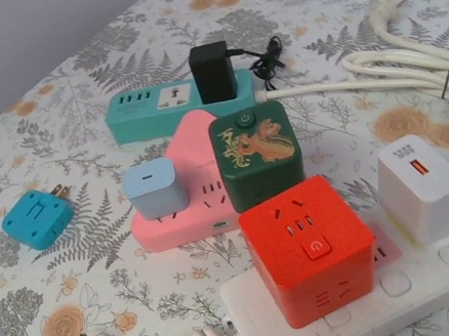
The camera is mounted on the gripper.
The horizontal direction the dark green cube plug located at column 255, row 154 must move in the image to reach the teal strip is left.
To reach the small blue plug located at column 38, row 219, the pink triangular socket block located at column 185, row 225 would have to move horizontally in the image, toward the left.
Measured against the light blue charger, the dark green cube plug located at column 255, row 154 falls to the right in the image.
the dark green cube plug located at column 255, row 154 is the destination; in depth from the camera, the teal strip goes closer
